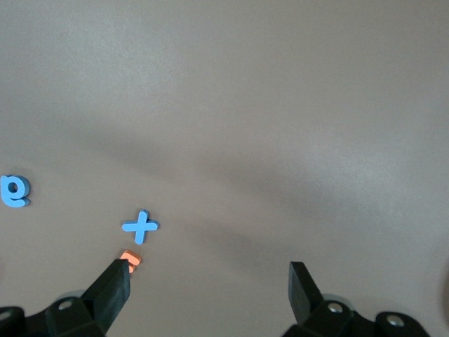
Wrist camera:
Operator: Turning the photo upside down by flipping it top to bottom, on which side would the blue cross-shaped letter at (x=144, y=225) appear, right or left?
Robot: left
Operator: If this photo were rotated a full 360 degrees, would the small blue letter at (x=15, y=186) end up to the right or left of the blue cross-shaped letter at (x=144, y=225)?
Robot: left
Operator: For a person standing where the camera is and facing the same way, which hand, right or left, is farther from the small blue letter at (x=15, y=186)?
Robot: right
